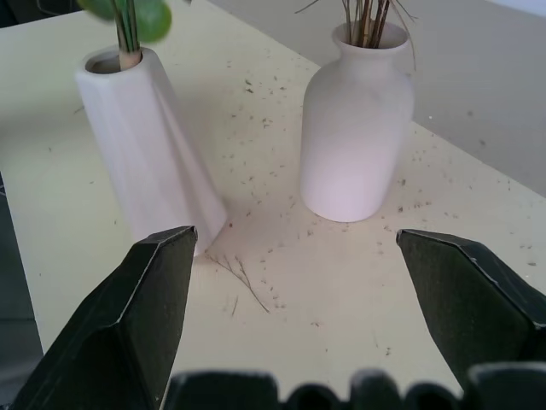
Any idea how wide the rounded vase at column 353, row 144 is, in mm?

Approx. 75 mm.

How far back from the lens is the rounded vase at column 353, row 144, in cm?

Approx. 23.3 cm.

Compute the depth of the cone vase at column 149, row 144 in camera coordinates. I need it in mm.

Approx. 192 mm.

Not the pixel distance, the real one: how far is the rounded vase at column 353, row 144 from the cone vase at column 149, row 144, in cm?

Approx. 13.3 cm.

